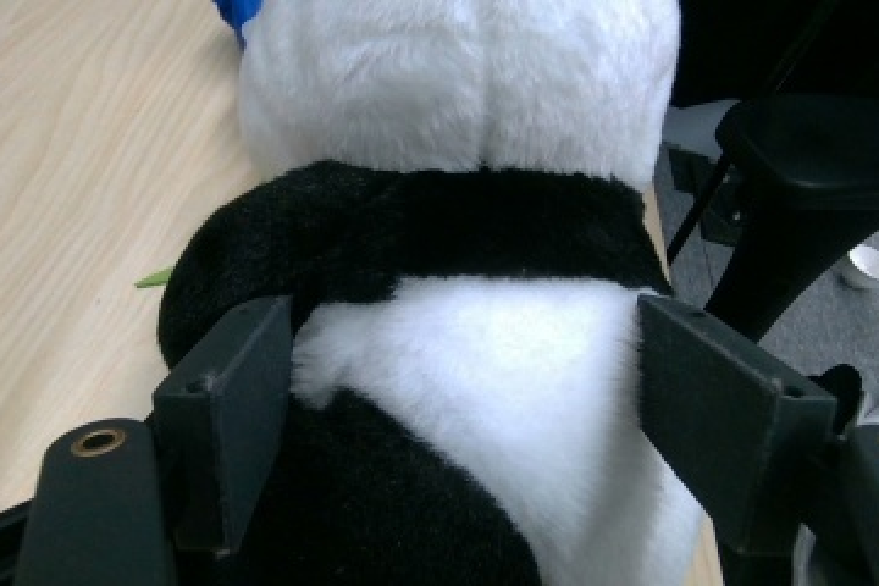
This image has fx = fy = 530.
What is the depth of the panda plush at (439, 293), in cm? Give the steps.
Physical size ≈ 11.8 cm
Edges: (164, 293), (665, 293)
Size in the image = 665 − 164 = 501 px
Distance from the camera = focal length × physical size ÷ size in the image = 530 × 11.8 ÷ 501 = 12.5 cm
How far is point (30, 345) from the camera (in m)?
0.219
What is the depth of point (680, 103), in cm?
135.7
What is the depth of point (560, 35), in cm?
12.2
